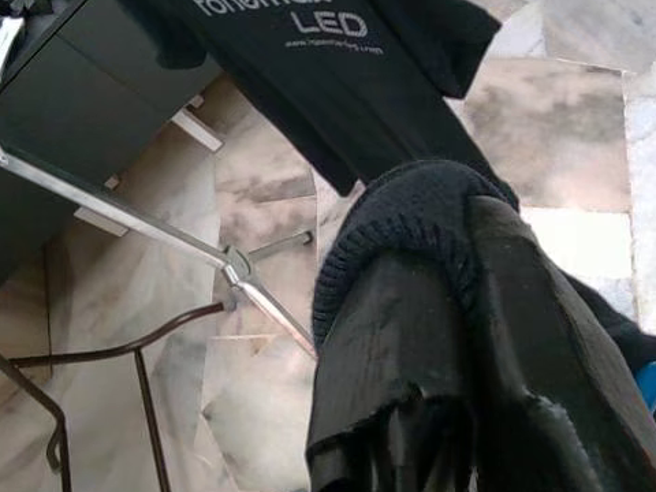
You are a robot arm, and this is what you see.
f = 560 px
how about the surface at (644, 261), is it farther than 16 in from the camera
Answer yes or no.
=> Yes
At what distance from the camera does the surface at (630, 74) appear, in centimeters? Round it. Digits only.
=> 97
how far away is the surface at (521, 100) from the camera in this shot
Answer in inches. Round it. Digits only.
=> 43
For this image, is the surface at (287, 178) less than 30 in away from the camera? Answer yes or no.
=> No
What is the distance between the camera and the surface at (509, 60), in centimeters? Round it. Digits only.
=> 115
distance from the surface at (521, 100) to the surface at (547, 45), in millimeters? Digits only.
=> 138
